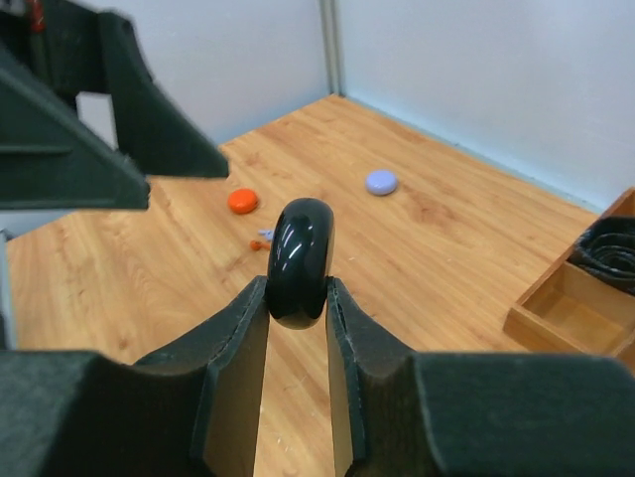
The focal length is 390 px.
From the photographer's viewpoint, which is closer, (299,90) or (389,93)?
(389,93)

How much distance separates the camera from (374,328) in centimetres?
9.6

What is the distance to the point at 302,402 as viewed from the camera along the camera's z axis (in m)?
0.39

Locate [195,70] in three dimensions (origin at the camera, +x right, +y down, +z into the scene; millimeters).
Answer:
(-221, -309, 715)

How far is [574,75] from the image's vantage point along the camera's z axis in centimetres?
48.6

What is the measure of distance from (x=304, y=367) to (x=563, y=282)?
0.30 meters

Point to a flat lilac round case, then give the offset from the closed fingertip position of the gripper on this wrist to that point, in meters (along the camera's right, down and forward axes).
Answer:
[382,181], offset (0.112, -0.104, 0.452)

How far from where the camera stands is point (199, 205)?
0.65m

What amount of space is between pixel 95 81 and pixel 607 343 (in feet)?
1.63

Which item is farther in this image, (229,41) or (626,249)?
(229,41)

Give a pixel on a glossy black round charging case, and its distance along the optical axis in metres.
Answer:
(300, 249), 0.126 metres

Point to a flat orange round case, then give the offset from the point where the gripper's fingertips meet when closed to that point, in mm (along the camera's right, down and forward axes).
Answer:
[243,202], offset (-105, -72, 459)

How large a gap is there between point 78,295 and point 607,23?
74.3cm

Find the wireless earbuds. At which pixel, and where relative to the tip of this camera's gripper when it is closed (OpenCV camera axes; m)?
(255, 244), offset (-0.077, -0.007, 0.400)

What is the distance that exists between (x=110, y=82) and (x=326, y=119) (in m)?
0.61

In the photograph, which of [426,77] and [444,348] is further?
[426,77]

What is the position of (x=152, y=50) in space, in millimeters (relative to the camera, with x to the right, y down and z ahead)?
(-279, -319, 658)

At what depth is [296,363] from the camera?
0.42m

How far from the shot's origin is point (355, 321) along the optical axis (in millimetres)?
100

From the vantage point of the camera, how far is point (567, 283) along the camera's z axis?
1.363ft

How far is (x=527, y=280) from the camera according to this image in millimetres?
455
